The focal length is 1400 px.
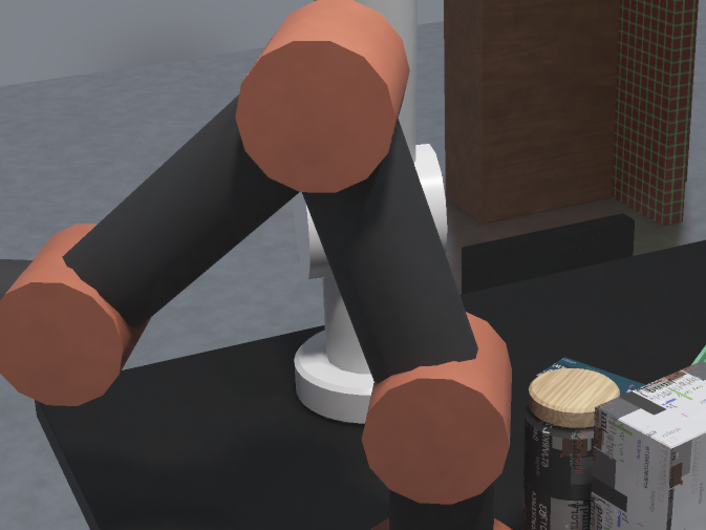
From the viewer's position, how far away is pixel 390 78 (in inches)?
30.73

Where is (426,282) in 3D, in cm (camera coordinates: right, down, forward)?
(4.4, 1.1, 83.5)

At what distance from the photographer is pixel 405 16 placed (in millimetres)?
1046

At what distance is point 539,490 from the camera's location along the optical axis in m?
0.933

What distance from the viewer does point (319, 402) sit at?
1.176 meters

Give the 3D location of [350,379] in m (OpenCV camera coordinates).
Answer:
(-0.002, 0.096, 1.170)

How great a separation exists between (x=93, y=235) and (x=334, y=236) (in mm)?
165

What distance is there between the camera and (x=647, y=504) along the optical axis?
85.4 centimetres

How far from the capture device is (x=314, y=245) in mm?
1108

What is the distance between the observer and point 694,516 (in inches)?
33.86

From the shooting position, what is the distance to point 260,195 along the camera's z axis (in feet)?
2.718

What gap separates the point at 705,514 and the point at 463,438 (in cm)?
16.0

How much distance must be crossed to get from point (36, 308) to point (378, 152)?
0.252m

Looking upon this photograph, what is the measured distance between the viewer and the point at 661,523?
0.848 m

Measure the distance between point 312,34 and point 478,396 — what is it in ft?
0.775

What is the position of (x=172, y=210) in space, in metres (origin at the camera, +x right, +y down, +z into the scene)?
(-0.109, -0.033, 0.844)
